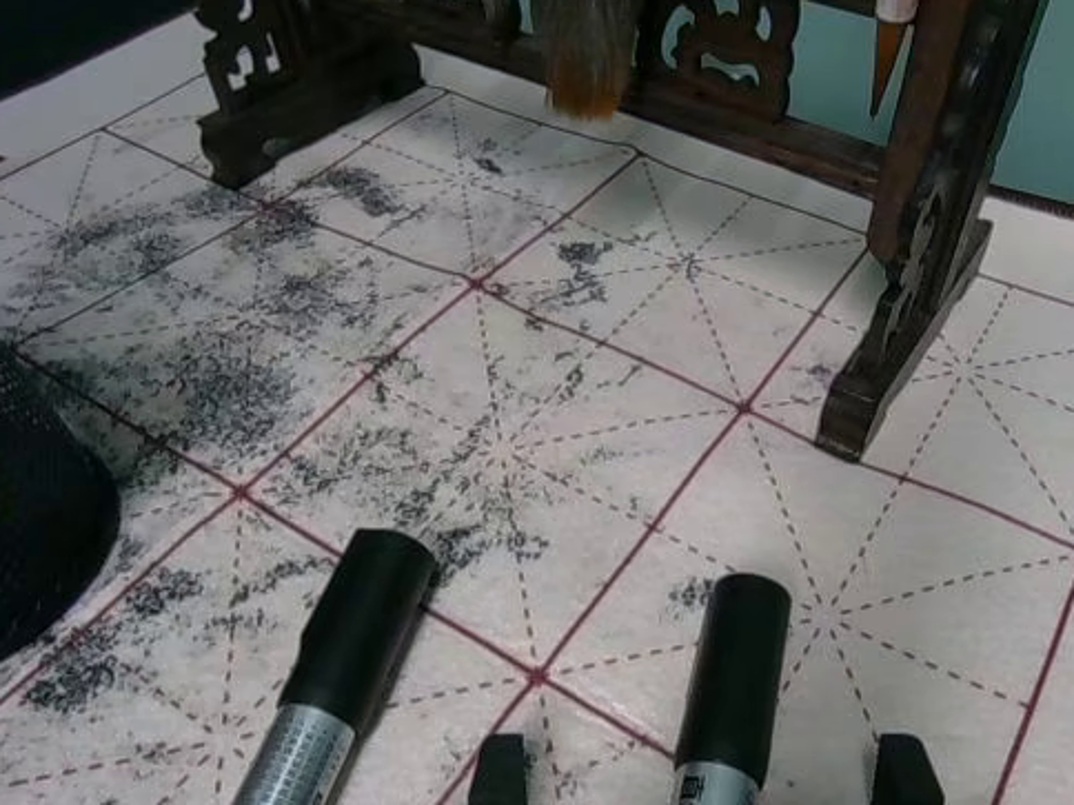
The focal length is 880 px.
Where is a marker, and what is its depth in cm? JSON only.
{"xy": [358, 635], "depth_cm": 18.8}
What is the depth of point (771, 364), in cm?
26.4
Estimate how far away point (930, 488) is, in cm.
23.3
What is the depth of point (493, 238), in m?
0.30
